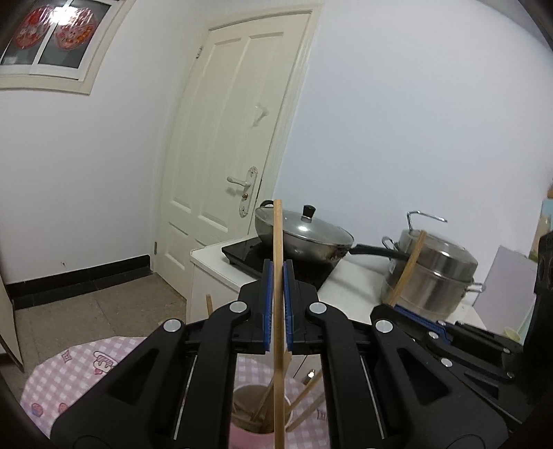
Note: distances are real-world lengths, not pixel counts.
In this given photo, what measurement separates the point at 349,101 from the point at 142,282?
5.815 ft

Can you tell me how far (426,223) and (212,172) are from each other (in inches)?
42.30

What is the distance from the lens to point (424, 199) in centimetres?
68.2

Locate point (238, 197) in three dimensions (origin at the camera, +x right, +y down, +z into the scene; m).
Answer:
(-0.202, -0.084, 1.067)

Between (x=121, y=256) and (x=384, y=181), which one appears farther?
(x=121, y=256)

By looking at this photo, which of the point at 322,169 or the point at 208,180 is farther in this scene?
the point at 208,180

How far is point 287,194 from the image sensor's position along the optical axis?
0.944m

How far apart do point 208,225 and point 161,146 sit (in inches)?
28.78

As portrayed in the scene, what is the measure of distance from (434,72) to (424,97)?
0.165 metres

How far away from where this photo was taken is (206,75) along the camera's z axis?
3.725 ft

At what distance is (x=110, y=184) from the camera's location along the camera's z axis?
1.082 metres

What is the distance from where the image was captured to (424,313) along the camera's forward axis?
410mm

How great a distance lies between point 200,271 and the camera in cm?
53.4

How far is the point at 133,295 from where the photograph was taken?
1165 mm

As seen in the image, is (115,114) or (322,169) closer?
(322,169)

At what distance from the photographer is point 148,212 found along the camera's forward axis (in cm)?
143.0

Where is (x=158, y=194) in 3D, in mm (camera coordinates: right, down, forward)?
(-891, -140, 1402)

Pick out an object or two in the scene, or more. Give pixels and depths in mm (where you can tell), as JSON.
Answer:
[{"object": "cream door", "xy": [238, 121], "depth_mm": 1036}, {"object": "pink checked tablecloth", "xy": [79, 363]}]
